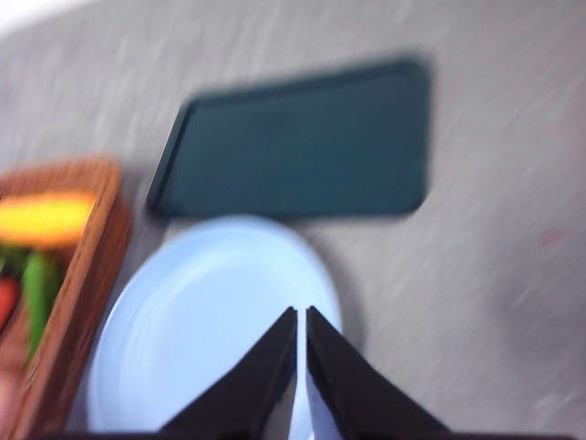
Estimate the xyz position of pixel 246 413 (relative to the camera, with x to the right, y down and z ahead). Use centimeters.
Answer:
(-0.8, 3.2, 7.0)

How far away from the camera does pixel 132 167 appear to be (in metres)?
0.46

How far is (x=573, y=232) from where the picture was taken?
0.820 ft

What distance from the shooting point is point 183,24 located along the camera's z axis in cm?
56.7

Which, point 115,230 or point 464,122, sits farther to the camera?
point 115,230

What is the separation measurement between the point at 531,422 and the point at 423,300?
8.5 centimetres

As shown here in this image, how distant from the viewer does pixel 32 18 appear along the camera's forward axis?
0.83m

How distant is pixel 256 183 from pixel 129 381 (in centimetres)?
18.9

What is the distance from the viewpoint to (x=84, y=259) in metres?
0.34

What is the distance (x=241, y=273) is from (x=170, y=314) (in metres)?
0.07

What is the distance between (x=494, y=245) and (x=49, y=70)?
0.70 metres

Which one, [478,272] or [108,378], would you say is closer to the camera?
[478,272]

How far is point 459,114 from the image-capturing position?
1.054 ft

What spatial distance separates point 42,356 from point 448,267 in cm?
29.1

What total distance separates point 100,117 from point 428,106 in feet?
1.35

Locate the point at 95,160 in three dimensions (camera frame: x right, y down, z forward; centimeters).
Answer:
(-18.0, -5.4, 38.5)

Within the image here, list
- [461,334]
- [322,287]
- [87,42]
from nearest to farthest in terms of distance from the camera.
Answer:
[461,334], [322,287], [87,42]

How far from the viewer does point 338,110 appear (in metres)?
0.37

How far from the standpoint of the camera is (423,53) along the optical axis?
365 mm

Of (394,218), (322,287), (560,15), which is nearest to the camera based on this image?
(322,287)

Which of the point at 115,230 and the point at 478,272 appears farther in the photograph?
the point at 115,230

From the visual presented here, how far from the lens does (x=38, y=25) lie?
2.623 ft

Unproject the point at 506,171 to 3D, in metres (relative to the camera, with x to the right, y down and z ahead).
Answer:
(0.147, -0.034, 0.285)
